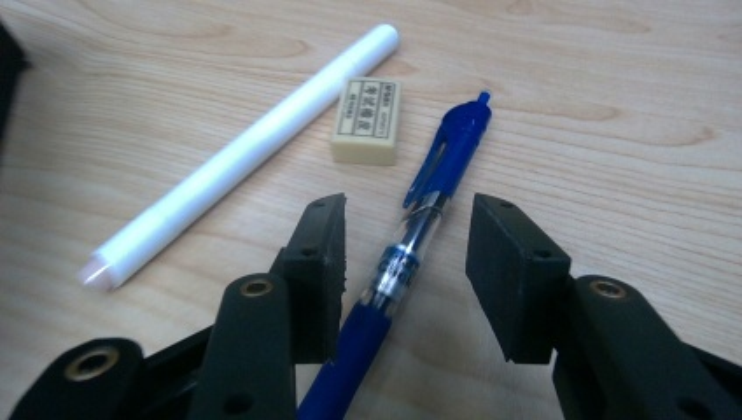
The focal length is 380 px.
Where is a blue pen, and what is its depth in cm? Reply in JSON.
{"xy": [328, 398], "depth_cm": 9.6}
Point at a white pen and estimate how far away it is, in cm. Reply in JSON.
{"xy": [163, 221], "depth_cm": 12.1}
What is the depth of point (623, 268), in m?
0.120
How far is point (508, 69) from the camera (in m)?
0.164
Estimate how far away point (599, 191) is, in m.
0.134
